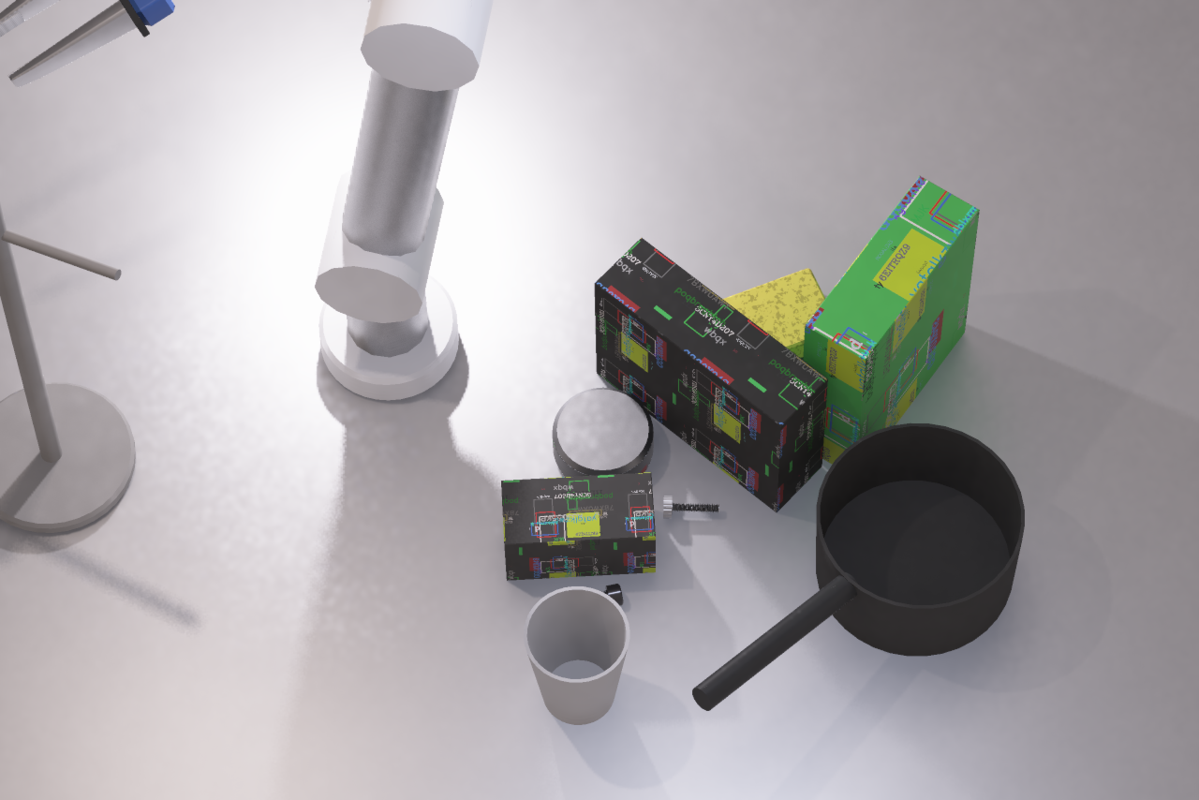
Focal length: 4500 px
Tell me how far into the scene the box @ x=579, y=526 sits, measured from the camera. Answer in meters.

3.69

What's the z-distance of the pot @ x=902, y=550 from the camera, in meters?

3.75

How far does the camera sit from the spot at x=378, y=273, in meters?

3.65

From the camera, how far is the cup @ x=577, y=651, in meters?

3.69

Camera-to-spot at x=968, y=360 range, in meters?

3.84

